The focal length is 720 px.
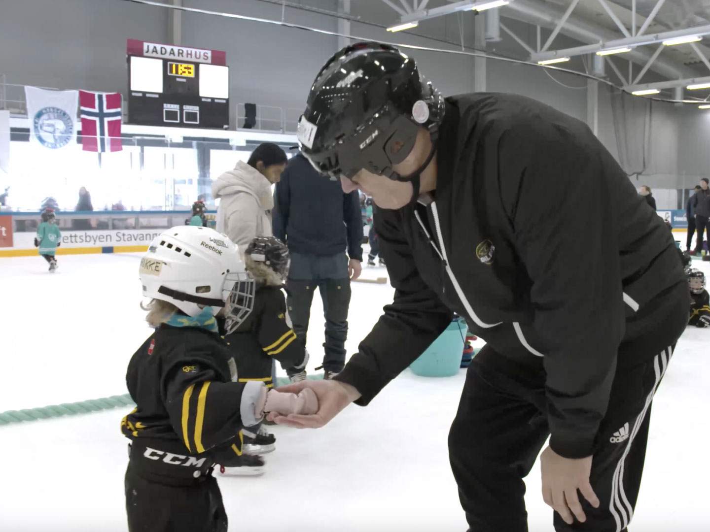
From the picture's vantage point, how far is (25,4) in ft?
57.6

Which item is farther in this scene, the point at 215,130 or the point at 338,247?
the point at 215,130

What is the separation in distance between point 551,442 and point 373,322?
18.8 ft

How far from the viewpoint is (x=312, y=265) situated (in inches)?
174

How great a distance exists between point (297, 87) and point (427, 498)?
19.8 meters

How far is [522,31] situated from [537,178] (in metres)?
24.9

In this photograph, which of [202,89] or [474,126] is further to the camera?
[202,89]

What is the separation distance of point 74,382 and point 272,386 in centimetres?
219

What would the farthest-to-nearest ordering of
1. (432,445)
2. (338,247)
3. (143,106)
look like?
(143,106) > (338,247) > (432,445)

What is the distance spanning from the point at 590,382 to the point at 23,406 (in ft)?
12.7

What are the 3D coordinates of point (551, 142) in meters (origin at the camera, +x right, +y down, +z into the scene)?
(0.32, -0.20, 1.14)

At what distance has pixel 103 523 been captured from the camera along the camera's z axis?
2670 mm

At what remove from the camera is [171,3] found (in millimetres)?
18804

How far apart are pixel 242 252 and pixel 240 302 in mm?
1930

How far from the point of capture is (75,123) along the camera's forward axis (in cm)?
1626

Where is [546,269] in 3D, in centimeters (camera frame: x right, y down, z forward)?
(31, 1, 114)

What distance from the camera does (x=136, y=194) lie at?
55.5 feet

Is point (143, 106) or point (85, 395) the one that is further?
point (143, 106)

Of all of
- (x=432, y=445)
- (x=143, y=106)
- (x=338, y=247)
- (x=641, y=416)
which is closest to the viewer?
(x=641, y=416)

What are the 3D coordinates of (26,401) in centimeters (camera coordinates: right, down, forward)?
(-193, 80, 432)

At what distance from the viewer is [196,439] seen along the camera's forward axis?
1703 mm

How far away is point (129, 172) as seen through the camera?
55.8ft

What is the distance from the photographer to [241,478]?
3.12 m
